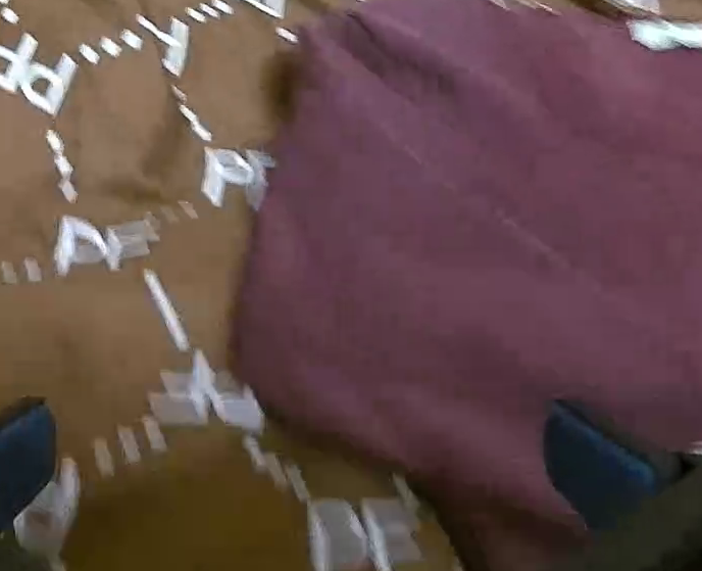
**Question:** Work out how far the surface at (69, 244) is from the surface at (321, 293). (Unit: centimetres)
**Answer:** 8.6 centimetres.

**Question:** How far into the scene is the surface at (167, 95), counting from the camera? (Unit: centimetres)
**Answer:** 29.1 centimetres.

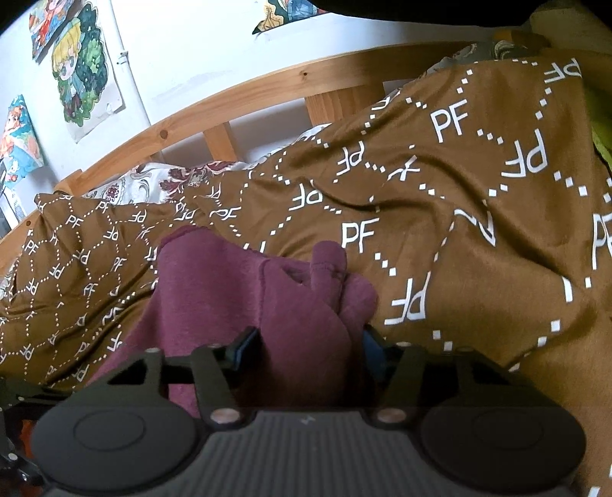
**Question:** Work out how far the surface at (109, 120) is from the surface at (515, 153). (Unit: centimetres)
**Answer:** 78.2 centimetres.

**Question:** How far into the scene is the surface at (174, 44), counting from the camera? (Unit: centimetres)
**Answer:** 38.6 centimetres.

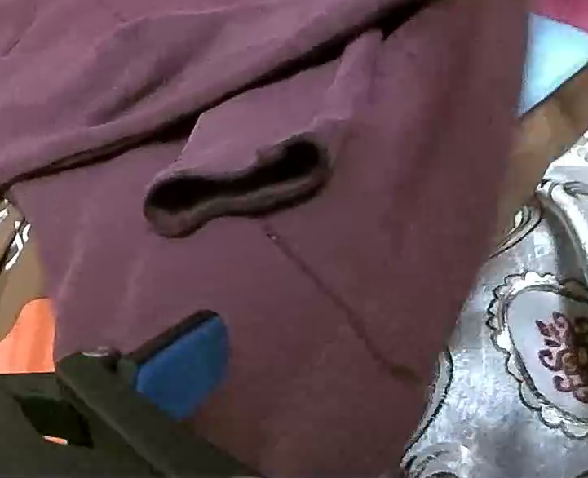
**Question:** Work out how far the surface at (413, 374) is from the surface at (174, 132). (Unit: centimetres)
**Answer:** 17.8 centimetres.

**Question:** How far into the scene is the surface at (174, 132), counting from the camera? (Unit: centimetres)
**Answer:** 30.6 centimetres.

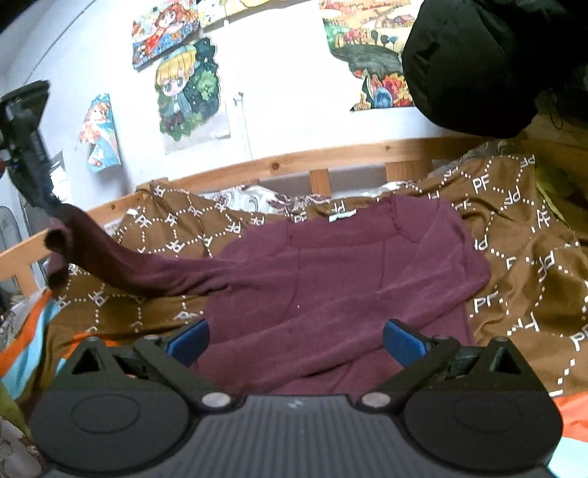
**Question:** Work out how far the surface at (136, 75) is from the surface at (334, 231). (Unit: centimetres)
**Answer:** 93.5 centimetres.

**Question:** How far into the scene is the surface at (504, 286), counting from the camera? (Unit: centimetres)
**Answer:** 23.8 centimetres.

